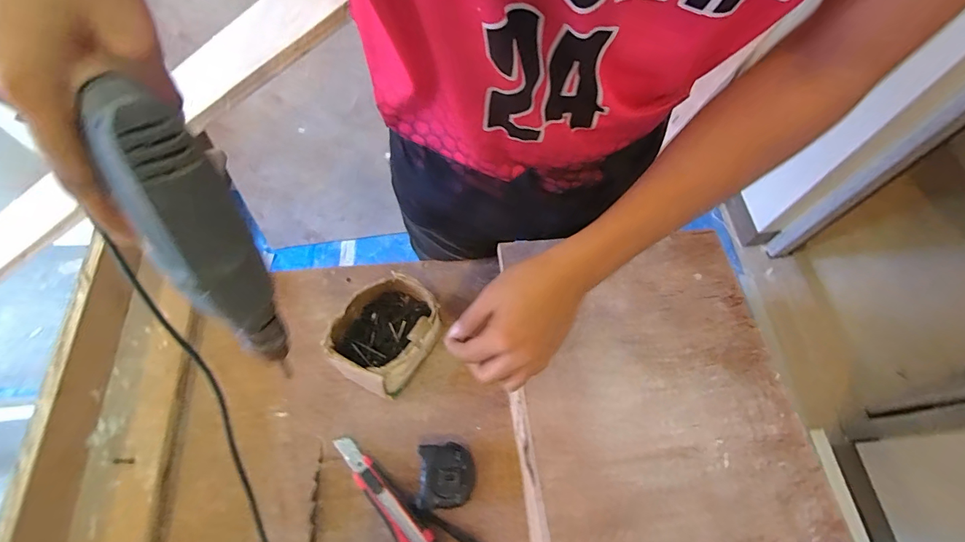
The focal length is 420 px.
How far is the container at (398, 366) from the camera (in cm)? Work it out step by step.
Endpoints: (421, 283), (349, 380)
Actual size ≈ 16.1 cm
Size in pixels = √((421 − 349)² + (380 − 283)²) = 121 px
Depth = focal length × actual size ÷ size in pixels = 420 × 16.1 ÷ 121 = 55.9 cm
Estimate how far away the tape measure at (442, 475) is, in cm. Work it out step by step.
Endpoints: (447, 441), (447, 509)
Actual size ≈ 8.1 cm
Size in pixels = 509 − 441 = 68 px
Depth = focal length × actual size ÷ size in pixels = 420 × 8.1 ÷ 68 = 50.0 cm
